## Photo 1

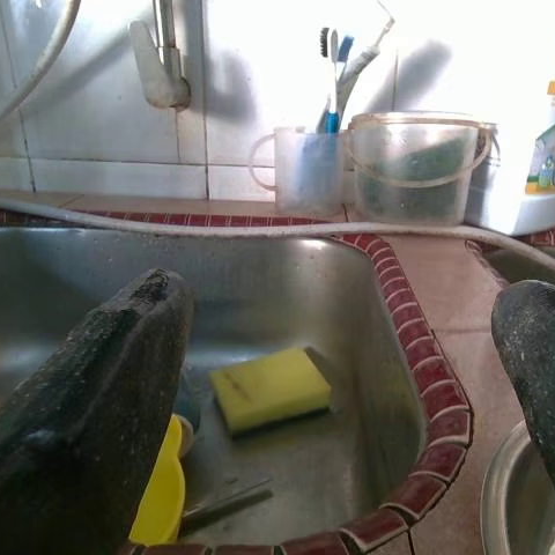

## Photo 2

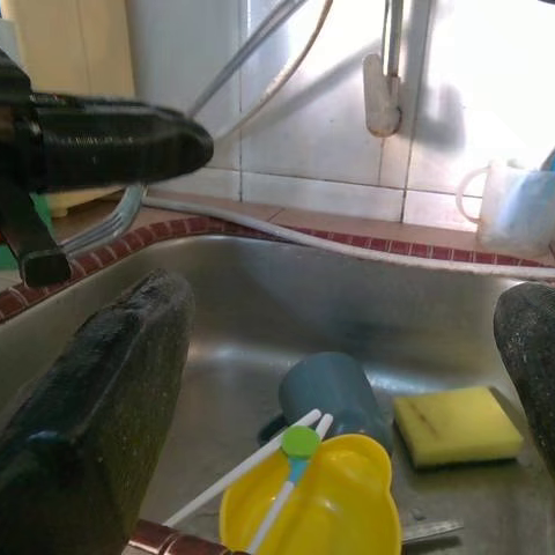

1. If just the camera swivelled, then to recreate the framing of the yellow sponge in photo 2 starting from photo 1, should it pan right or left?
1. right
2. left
2
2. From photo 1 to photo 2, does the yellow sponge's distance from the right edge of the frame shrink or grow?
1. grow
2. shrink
2
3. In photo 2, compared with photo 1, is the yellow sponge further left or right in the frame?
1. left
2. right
2
